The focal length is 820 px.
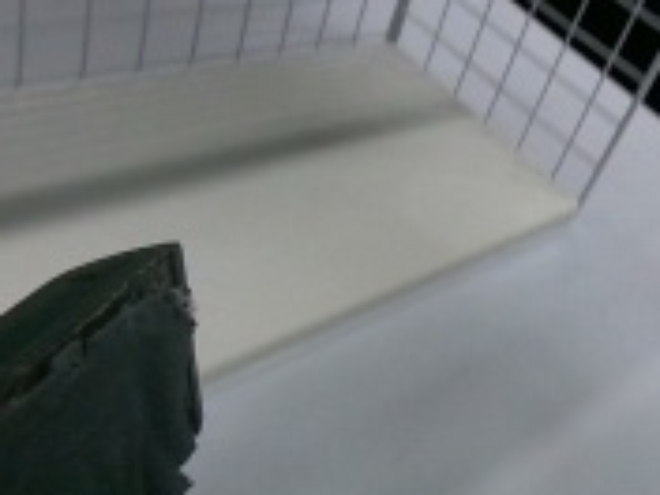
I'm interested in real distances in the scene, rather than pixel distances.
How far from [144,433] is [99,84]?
0.311 m

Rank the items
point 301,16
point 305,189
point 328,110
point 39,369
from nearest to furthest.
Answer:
point 39,369
point 305,189
point 328,110
point 301,16

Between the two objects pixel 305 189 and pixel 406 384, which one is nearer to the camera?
pixel 406 384

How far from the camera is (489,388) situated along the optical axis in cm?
32.0

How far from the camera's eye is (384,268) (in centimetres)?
33.6

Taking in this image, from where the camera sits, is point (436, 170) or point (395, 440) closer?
point (395, 440)

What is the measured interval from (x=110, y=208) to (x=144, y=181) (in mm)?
20

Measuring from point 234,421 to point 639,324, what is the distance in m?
0.199

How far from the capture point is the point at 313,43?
0.461 meters

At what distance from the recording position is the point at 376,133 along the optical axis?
15.88 inches

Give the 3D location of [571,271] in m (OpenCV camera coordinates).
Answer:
(0.119, 0.012, 0.389)

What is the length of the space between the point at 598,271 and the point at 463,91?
152 millimetres

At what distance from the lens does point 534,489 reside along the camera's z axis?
288mm

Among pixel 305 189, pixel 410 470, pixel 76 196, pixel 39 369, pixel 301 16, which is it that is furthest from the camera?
pixel 301 16

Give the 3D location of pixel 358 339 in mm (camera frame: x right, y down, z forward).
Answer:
(12, 36, 323)

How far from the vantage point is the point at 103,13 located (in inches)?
17.06

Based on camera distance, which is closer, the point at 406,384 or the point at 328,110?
the point at 406,384

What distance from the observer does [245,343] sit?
0.293 m

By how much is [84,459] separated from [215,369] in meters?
0.209

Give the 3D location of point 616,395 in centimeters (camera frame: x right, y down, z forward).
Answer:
(12.2, 6.4, 33.3)

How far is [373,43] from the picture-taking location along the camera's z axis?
471 mm

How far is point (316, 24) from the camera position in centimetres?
47.6
